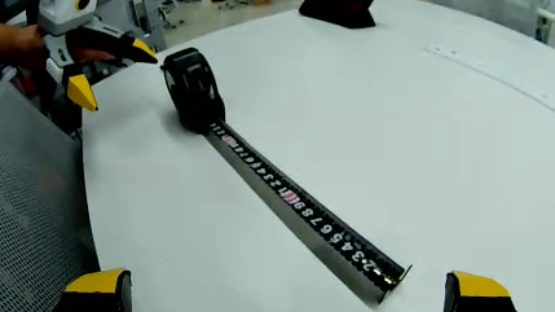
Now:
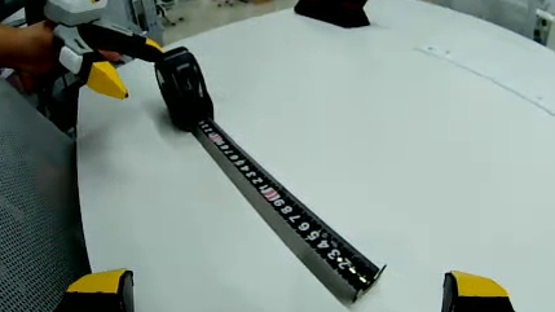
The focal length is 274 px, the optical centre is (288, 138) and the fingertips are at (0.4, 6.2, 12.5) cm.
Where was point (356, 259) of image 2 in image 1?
[380, 261]
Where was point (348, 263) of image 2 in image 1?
[373, 264]
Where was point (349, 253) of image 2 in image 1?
[374, 254]
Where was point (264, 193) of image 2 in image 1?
[283, 196]
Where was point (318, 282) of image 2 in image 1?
[342, 284]
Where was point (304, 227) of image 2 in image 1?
[327, 229]
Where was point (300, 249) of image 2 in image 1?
[323, 251]
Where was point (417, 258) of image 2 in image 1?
[429, 257]
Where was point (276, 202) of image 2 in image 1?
[296, 205]
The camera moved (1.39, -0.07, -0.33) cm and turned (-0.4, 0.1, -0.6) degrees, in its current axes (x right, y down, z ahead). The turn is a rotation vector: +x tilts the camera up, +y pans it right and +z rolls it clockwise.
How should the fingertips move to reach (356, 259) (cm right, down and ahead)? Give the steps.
Match in image 1: (380, 261)
Lens distortion: too large to triangulate
Depth by eye ~ 16.0 cm
Right of the camera ~ 4.3 cm
Down from the camera ~ 7.8 cm
From the fingertips = (right, down, depth) - fingertips = (4.3, 7.8, 16.0) - (0.4, 6.2, 12.5) = (3.9, 1.6, 3.5) cm
Between the fingers? no
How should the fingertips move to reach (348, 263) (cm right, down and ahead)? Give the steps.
Match in image 1: (373, 264)
Lens distortion: too large to triangulate
Depth by eye ~ 16.0 cm
Right of the camera ~ 3.9 cm
Down from the camera ~ 8.0 cm
From the fingertips = (right, down, depth) - fingertips = (3.9, 8.0, 16.0) - (0.4, 6.2, 12.5) = (3.5, 1.8, 3.5) cm
Between the fingers? no
